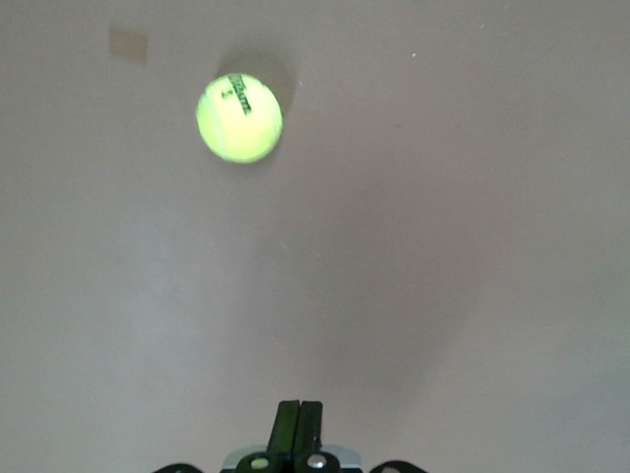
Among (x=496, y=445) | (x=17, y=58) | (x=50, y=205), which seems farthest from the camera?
(x=496, y=445)

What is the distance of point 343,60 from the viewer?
0.39 metres

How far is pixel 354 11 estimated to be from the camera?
37.8 cm

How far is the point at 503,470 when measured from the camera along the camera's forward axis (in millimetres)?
645

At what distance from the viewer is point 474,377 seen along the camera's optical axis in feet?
1.84

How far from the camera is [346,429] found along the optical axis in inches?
23.04

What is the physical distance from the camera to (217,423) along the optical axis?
0.56m

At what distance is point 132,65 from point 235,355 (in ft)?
1.04

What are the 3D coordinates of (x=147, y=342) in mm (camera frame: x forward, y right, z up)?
(505, -188, -120)

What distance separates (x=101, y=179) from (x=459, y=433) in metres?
0.55

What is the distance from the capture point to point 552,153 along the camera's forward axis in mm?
441

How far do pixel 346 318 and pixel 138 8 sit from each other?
0.36 m

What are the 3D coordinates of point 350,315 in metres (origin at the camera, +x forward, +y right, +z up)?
(0.508, 0.041, -0.091)

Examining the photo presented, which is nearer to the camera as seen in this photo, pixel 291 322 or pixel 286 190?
pixel 286 190

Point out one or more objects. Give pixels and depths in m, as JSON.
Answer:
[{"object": "yellow-green tennis ball", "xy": [239, 117], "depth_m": 0.353}]

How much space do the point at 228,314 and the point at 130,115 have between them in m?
0.23

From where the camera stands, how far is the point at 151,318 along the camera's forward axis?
1.615 feet

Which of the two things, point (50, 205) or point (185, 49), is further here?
point (50, 205)
